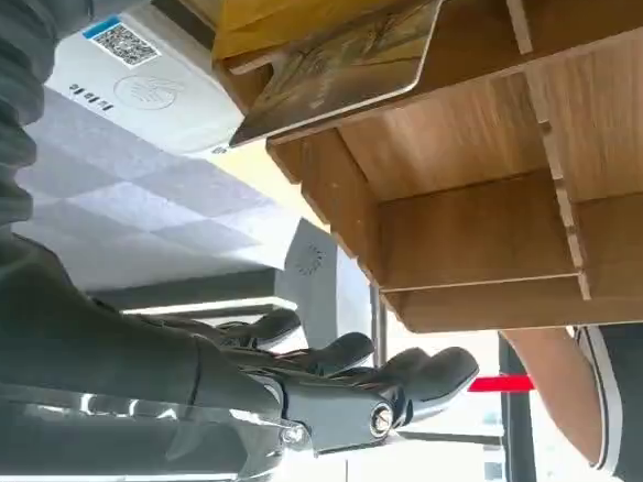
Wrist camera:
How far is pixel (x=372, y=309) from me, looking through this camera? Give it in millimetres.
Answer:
approximately 1612 millimetres
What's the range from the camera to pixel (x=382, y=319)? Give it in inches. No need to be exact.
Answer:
approximately 65 inches
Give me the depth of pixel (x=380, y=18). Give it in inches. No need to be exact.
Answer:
approximately 6 inches
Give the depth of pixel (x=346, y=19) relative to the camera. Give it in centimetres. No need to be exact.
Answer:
approximately 15 centimetres
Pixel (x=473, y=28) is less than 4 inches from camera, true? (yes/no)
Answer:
no
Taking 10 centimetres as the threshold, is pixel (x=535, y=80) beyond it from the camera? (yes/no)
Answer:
yes
